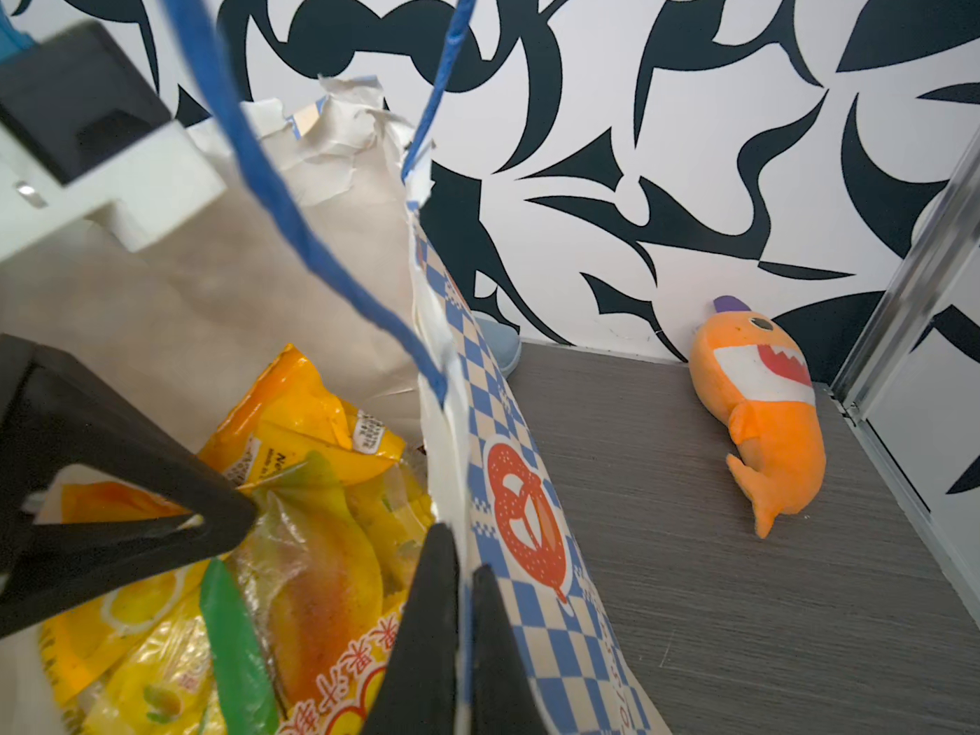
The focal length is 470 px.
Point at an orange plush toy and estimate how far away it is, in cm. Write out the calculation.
Position in the image: (748, 365)
Edge pixels: (717, 298), (805, 505)
Size in pixels = √((805 − 717)² + (505 − 298)²) = 225 px
Actual size ≈ 23.9 cm
Depth = focal length × actual size ÷ size in pixels = 470 × 23.9 ÷ 225 = 49.9 cm
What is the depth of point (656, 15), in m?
0.445
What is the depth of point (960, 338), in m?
0.467
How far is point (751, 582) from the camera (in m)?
0.363
